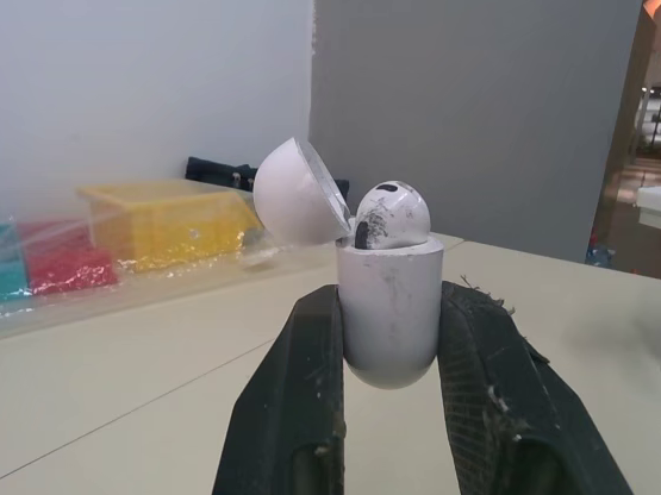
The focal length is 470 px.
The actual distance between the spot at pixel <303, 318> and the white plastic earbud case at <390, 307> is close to 1.5 centimetres.
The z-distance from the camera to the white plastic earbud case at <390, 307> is 8.2 centimetres.
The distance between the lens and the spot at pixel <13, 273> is 42.4 centimetres.
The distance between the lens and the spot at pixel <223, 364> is 33.6 centimetres.
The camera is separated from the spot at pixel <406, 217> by 8.4 centimetres.
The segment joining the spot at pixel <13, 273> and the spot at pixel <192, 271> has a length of 15.8 centimetres.
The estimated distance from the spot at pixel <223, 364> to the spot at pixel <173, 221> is 24.9 centimetres.
